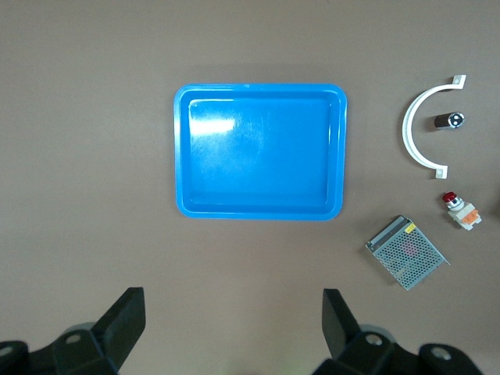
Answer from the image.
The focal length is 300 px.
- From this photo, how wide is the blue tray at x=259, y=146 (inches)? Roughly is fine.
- 13 in
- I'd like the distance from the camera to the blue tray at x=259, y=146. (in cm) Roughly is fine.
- 62 cm
